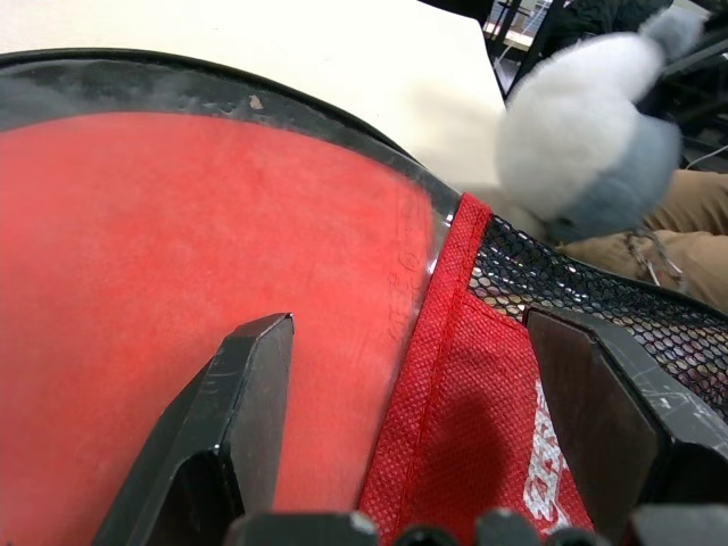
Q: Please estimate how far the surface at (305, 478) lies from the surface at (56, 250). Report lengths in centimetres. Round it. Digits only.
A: 8
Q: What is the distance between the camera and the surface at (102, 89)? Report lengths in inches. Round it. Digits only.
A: 6
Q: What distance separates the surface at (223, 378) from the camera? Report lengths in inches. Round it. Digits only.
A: 3
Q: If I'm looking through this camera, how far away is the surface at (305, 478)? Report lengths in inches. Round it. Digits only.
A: 4
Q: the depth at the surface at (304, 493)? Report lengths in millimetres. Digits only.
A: 93
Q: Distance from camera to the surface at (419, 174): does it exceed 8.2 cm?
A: yes
